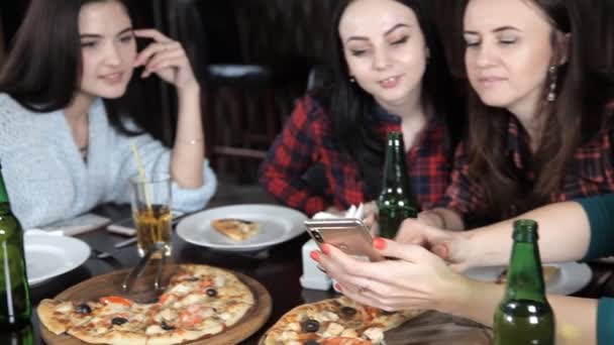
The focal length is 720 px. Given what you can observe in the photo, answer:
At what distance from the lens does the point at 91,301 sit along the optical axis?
1.39 metres

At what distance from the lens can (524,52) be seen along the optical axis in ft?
5.79

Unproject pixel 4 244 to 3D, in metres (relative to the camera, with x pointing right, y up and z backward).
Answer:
(-0.56, -0.13, -1.33)

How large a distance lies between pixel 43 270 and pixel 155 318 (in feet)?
1.23

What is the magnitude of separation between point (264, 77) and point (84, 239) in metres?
2.84

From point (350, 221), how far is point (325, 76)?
138 centimetres

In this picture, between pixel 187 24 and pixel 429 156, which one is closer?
pixel 429 156

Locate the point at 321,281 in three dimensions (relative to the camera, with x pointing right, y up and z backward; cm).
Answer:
(3, -21, -141)

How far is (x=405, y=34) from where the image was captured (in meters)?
1.97

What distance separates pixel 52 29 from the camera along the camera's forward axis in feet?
6.61

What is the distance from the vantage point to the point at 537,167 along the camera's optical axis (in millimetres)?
1932

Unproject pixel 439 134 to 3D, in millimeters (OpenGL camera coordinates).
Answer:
(400, 114, -2176)

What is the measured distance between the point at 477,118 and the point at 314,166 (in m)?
0.72

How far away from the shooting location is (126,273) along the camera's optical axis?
59.2 inches

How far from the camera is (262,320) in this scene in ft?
4.14

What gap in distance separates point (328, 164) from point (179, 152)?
48 centimetres

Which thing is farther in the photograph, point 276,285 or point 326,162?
point 326,162

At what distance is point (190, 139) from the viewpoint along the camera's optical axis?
2260 mm

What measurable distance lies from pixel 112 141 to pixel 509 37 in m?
1.28

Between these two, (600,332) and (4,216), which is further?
(4,216)

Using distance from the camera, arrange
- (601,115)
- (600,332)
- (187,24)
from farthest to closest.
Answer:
(187,24), (601,115), (600,332)

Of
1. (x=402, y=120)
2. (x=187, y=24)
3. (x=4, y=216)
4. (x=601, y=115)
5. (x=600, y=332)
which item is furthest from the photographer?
(x=187, y=24)

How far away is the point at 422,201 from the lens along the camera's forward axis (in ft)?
7.21
